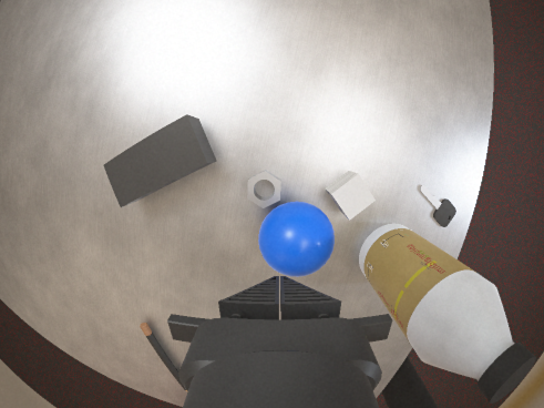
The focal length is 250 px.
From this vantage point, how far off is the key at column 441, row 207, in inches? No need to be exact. Approx. 8 inches
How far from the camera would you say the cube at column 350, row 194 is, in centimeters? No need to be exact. Approx. 18 centimeters
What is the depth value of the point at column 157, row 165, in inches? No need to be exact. Approx. 7 inches
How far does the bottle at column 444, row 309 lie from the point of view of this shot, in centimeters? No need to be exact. Approx. 10 centimeters
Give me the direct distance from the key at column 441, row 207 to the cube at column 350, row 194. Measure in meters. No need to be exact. Approx. 0.11 meters
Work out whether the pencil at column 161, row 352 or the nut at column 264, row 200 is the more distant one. The pencil
